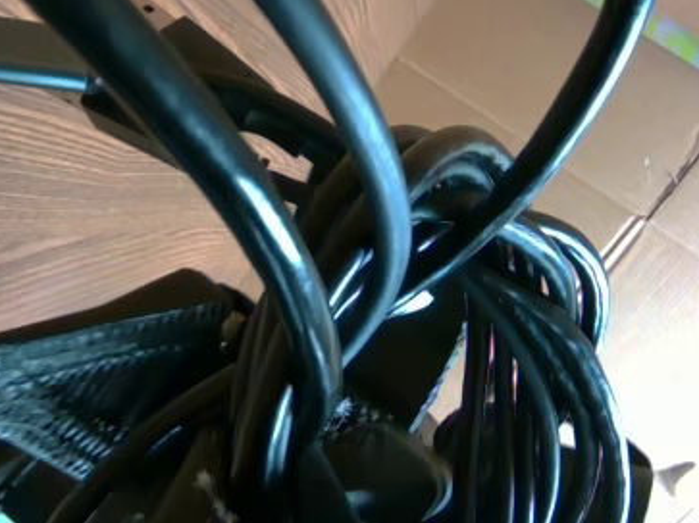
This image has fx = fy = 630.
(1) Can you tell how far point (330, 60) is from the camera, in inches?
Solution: 2.6 inches
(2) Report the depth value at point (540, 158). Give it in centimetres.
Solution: 9.8 centimetres
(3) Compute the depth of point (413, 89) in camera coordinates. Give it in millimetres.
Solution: 981 millimetres
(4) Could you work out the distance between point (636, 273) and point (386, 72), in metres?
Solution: 0.476 metres
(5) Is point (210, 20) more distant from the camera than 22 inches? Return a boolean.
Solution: false
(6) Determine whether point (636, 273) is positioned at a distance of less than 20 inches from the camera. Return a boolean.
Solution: false
